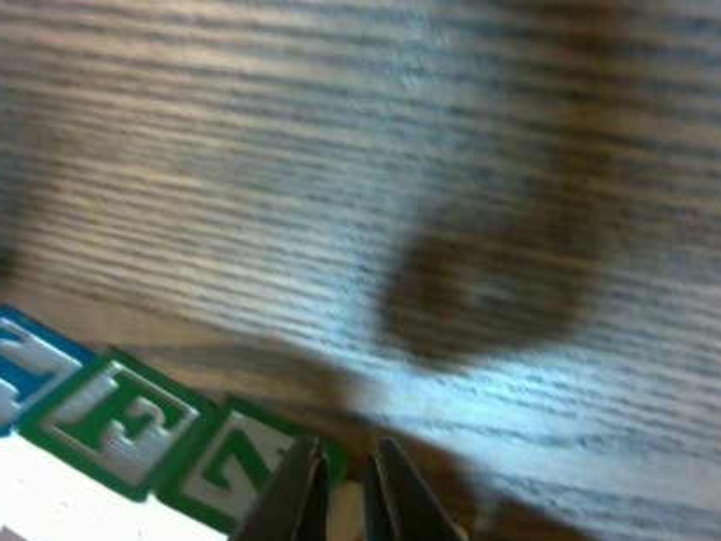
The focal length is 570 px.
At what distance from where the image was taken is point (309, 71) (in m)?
0.091

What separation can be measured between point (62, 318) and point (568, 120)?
0.115 meters

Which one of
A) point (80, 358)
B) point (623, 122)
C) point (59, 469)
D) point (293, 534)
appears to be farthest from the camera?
point (80, 358)

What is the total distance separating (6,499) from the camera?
11.3cm

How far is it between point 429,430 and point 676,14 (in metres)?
0.082

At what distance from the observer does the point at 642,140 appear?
83mm

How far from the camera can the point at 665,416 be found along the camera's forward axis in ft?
0.329

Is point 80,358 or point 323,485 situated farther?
point 80,358

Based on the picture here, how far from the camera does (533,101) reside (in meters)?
0.085

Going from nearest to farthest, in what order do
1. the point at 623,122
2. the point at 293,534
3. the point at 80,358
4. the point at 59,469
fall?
the point at 293,534
the point at 623,122
the point at 59,469
the point at 80,358

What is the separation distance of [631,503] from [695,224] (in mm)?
56

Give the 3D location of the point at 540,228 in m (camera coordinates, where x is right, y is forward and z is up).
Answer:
(0.029, 0.092, 0.007)

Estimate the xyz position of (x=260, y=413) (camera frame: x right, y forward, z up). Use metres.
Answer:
(-0.022, 0.125, -0.031)

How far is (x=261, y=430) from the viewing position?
12.2cm

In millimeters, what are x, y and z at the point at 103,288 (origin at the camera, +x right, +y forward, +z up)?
(-56, 123, -4)

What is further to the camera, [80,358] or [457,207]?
[80,358]

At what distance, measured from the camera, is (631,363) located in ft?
0.321

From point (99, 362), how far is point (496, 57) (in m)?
0.103

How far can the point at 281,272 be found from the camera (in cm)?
10.9

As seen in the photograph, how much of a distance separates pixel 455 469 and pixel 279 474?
52 mm

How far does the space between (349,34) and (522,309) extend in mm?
53

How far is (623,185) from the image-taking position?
0.283 feet
